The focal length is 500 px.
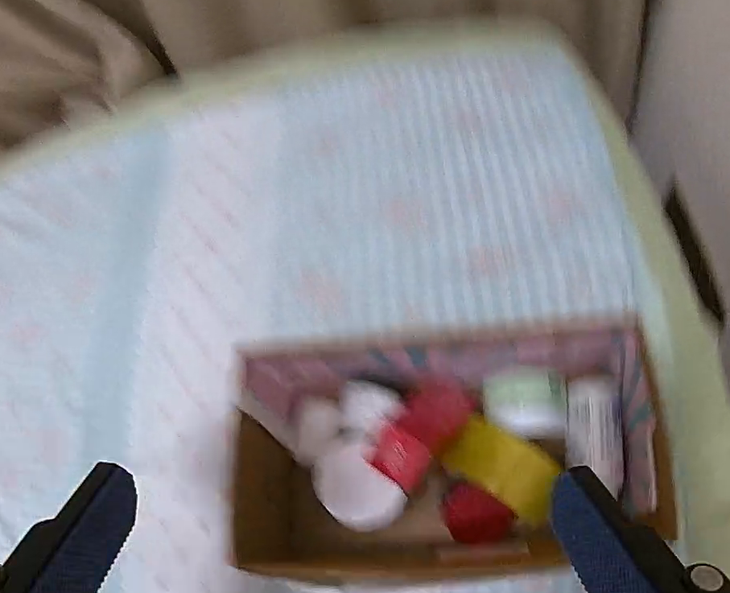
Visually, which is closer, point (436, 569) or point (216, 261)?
point (436, 569)

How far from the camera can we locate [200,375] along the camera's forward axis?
49.1 cm

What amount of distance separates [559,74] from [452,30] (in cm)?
19.3

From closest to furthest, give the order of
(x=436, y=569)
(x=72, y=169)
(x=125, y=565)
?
(x=436, y=569) < (x=125, y=565) < (x=72, y=169)

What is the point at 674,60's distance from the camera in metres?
0.576

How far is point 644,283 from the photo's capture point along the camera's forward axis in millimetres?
427

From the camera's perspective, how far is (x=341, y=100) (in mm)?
620

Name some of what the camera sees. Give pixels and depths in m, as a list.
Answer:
- cardboard box (275,505): 0.379 m
- red carton (416,433): 0.331 m
- white bottle (593,425): 0.345 m
- yellow tape roll (501,465): 0.316 m
- green-lidded jar (525,397): 0.351 m
- cloth-covered table (179,344): 0.513 m

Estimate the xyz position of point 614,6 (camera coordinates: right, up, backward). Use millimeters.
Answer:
(389, 454, -599)

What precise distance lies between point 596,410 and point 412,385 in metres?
0.157

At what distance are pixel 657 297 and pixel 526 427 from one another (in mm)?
205

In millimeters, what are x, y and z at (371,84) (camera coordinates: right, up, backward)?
(11, 285, -621)

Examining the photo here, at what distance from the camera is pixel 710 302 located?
60.6cm

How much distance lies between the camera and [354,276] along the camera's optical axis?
1.646 feet

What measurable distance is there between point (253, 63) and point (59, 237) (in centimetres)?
41.0

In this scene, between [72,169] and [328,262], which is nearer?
[328,262]

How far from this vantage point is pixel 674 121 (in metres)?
0.631

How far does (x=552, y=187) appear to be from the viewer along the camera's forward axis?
0.498 metres
